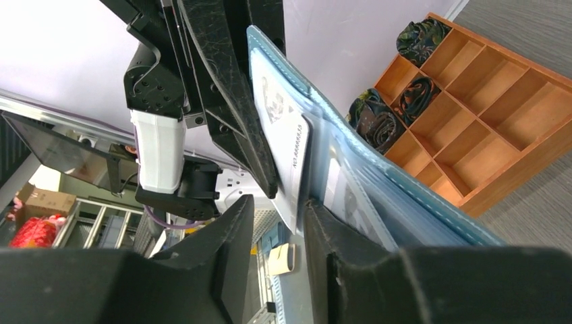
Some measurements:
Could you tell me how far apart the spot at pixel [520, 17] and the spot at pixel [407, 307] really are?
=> 59.0 cm.
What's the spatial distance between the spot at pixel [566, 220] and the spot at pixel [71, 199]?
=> 456.7 cm.
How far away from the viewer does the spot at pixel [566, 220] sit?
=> 32.6 cm.
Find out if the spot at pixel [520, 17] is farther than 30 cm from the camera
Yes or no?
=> Yes.
